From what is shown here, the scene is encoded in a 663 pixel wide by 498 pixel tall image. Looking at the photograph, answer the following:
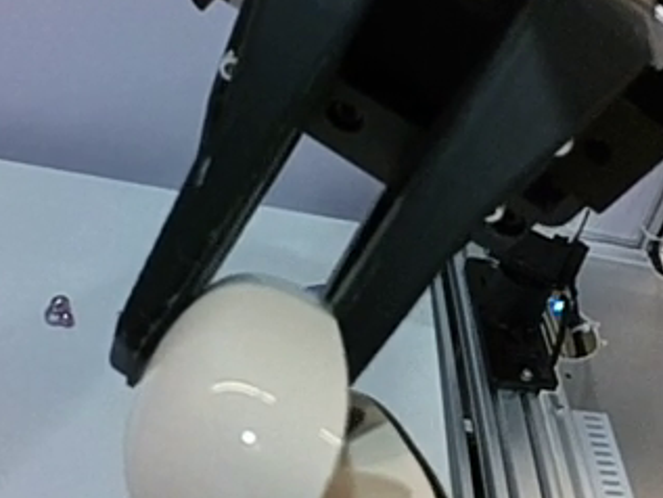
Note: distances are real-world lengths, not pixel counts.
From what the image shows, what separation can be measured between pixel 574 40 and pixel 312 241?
2.271 ft

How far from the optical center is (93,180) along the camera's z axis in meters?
0.801

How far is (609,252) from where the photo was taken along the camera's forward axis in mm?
889

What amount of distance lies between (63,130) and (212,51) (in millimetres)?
224

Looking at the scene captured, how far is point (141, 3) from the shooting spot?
2.465 feet

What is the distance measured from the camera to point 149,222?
0.755 m

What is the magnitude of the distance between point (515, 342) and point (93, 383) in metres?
0.398

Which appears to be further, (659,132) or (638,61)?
(659,132)

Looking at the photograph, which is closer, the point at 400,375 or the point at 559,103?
the point at 559,103

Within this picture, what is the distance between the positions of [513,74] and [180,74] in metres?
0.758

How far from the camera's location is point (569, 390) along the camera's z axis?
65.5 centimetres

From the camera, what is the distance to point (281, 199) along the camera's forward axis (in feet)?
2.853

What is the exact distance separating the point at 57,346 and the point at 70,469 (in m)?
0.132

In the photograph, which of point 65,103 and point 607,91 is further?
point 65,103

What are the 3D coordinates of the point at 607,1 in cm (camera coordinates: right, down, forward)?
(4.1, -3.6, 9.6)

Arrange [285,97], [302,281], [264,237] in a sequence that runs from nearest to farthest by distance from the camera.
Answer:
[285,97] → [302,281] → [264,237]

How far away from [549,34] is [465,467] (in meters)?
0.515

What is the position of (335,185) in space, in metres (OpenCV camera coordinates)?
(0.005, -0.077, 0.858)

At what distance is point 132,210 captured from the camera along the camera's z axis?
2.532ft

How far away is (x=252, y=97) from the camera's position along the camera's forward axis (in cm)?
8.9

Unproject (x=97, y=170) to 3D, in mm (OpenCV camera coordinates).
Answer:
(-299, -99, 871)

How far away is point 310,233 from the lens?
2.620 ft

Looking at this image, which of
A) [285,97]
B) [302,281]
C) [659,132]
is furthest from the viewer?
[302,281]
